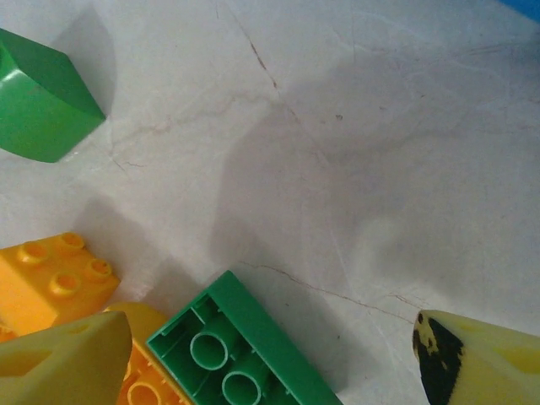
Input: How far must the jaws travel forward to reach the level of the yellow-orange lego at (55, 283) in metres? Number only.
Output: 0.019
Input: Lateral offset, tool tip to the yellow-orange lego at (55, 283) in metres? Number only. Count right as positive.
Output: -0.073
